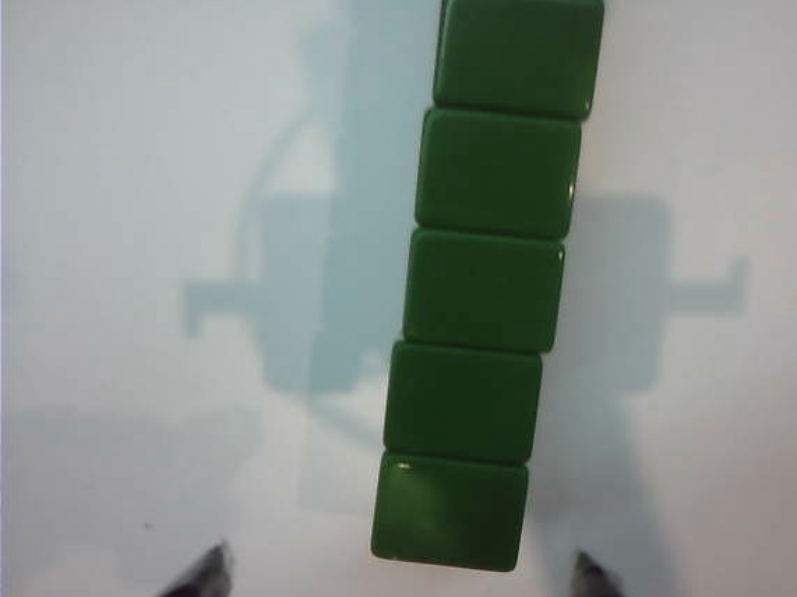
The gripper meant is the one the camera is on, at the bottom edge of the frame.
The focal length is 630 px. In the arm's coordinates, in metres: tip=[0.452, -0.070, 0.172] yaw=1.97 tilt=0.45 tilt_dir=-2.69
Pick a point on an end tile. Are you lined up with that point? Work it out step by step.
End tile: pixel (450, 511)
Going straight down, the gripper lands at: (433, 437)
Error right in the image ≈ 0.005 m
Error up in the image ≈ -0.022 m
Image right, in the arm's axes = (cos(yaw), sin(yaw)) = (cos(1.97), sin(1.97)) = (-0.389, 0.921)
Image up, in the arm's axes = (-sin(yaw), cos(yaw)) = (-0.921, -0.389)
Move = error right × image right + error up × image up = 0.005 × (-0.389, 0.921) + (-0.022) × (-0.921, -0.389) = (0.018, 0.013) m
New position = tip + move = (0.452, -0.070) + (0.018, 0.013) = (0.470, -0.057) m
Length of the move = √(0.018² + 0.013²) = 0.022 m
Lined up (within 0.02 m)? 0.022 ≥ 0.02, so no
